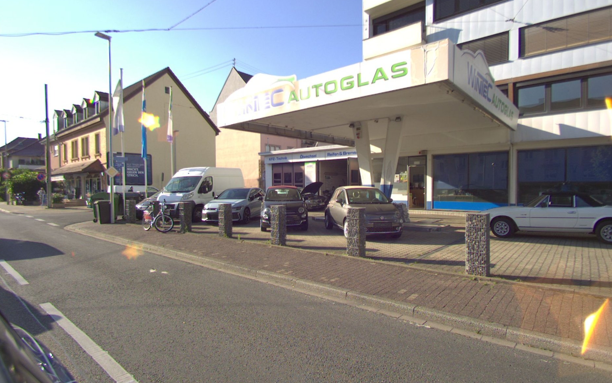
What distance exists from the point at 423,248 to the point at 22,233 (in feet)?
47.5

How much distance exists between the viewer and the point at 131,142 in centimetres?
2957

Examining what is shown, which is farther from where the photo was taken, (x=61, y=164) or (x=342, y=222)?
(x=61, y=164)

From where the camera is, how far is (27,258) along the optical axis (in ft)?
24.8

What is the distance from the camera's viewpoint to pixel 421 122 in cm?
1338

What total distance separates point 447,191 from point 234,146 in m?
33.6

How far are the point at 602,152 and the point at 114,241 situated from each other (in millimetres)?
18145

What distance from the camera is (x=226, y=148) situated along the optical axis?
151ft

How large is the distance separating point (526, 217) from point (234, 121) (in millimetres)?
9190

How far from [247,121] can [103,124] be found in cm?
2333

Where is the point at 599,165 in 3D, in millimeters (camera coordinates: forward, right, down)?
(12896, 11454, -991)

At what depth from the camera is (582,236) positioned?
908 centimetres

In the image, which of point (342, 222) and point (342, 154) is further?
point (342, 154)

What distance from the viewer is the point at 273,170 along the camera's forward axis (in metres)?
25.6

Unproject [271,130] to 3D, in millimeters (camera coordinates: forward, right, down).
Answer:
(13639, -1429, -2471)

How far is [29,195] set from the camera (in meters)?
34.8

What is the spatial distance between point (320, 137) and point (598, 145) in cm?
1130

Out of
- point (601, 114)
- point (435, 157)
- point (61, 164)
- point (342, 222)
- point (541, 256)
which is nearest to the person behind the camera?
point (541, 256)

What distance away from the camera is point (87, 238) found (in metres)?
11.3

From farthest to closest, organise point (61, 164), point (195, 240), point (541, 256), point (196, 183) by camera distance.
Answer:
point (61, 164) > point (196, 183) > point (195, 240) > point (541, 256)

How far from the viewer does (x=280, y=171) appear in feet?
82.1

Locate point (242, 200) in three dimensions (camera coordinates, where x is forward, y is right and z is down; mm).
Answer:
(13269, -2578, 331)

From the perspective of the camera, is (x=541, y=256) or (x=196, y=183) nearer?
(x=541, y=256)
